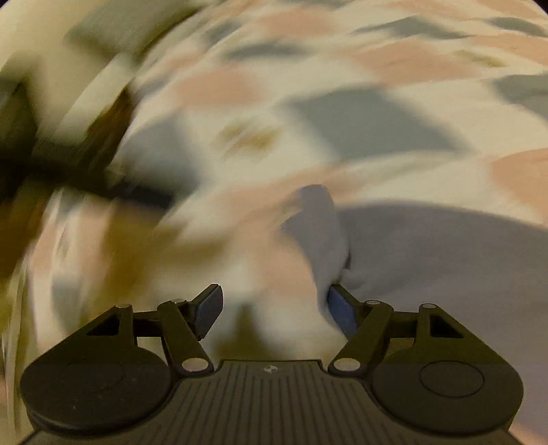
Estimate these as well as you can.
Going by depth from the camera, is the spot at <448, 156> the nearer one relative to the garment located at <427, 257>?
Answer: no
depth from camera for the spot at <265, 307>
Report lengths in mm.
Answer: 191 millimeters
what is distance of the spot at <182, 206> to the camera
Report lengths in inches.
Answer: 10.5 inches
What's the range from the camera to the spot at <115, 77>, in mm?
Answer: 628 millimeters
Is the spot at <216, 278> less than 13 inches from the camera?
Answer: yes
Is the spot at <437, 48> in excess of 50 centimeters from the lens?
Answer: no
